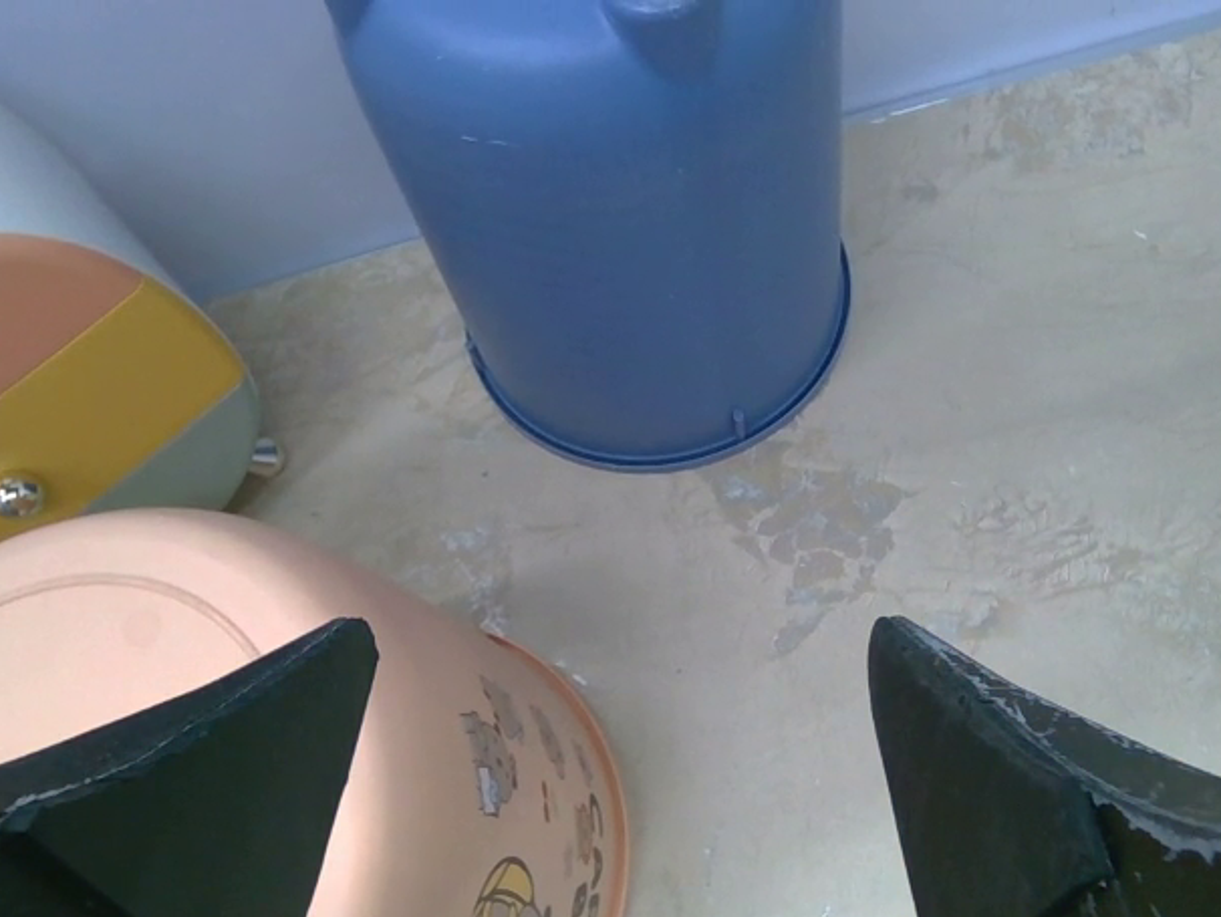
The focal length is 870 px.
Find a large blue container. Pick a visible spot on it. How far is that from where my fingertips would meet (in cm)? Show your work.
Where the fingertips would meet: pixel (623, 633), depth ≈ 14.8 cm
Large blue container: pixel (609, 129), depth ≈ 29.7 cm
Forward = object depth − fingertip depth = 29.7 − 14.8 = 14.9 cm
Right of the fingertips ≈ -1.2 cm
Down from the fingertips ≈ -14.8 cm
Total distance = √(forward² + right² + down²) = √(14.9² + (-1.2)² + (-14.8)²) = 21.0 cm
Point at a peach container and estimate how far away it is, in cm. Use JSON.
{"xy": [117, 605], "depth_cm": 24.4}
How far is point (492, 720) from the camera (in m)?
0.288
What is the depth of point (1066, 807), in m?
0.078
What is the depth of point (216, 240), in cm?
57.0
